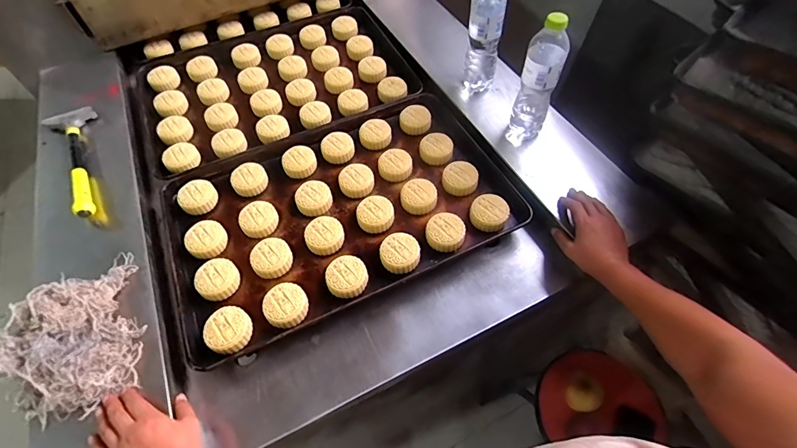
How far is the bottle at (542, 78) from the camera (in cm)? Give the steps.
Opposite edges: (561, 12), (514, 146)
Actual span ~ 24.8 cm
Span in the image = sqrt((561 - 514)**2 + (146 - 12)**2) = 142 px
Focal length ~ 390 px
Distance = focal length * actual span / span in the image = 390 * 24.8 / 142 = 68.1 cm
